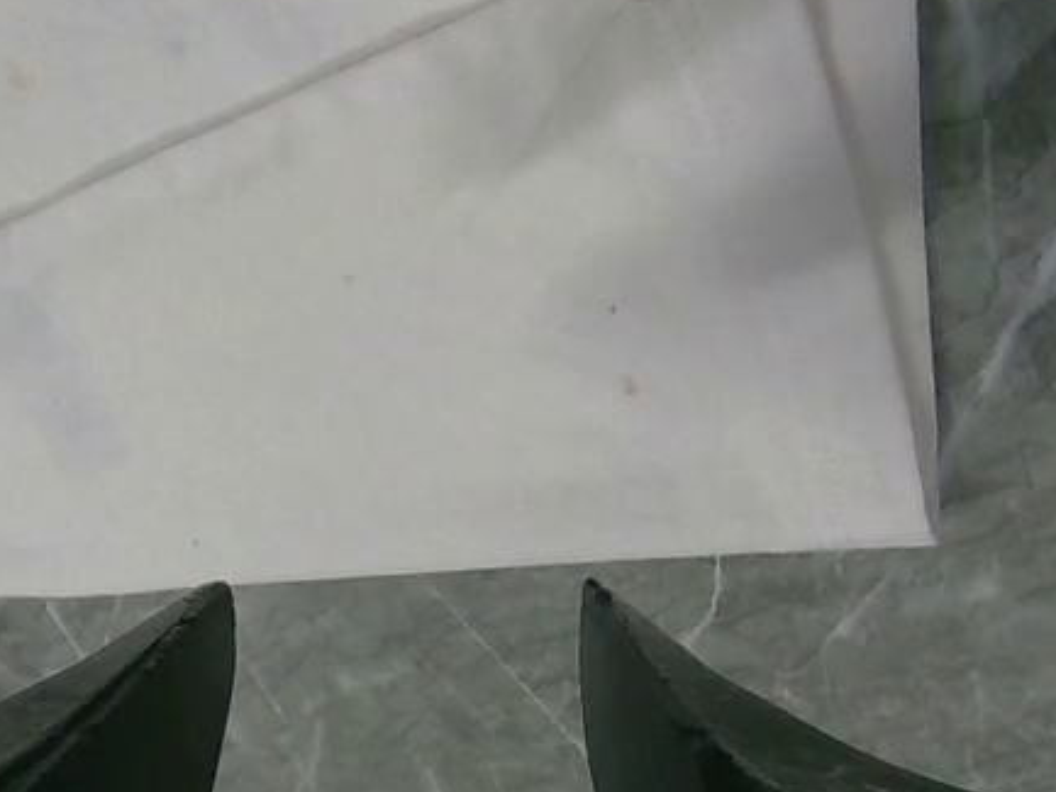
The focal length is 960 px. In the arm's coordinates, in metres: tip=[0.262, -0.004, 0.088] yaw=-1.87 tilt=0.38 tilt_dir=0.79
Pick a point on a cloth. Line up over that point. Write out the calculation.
Cloth: pixel (110, 247)
Where the gripper would land: (536, 351)
Gap right in the image ≈ -0.103 m
Gap up in the image ≈ 0.008 m
Image right, in the arm's axes = (cos(yaw), sin(yaw)) = (cos(-1.87), sin(-1.87)) = (-0.295, -0.956)
Image up, in the arm's axes = (-sin(yaw), cos(yaw)) = (0.956, -0.295)
Move = gap right × image right + gap up × image up = -0.103 × (-0.295, -0.956) + 0.008 × (0.956, -0.295) = (0.038, 0.096) m
Target = tip + move = (0.262, -0.004) + (0.038, 0.096) = (0.300, 0.092) m
Distance to move = √(0.038² + 0.096²) = 0.103 m
Lined up already (within 0.02 m)? 0.103 ≥ 0.02, so no
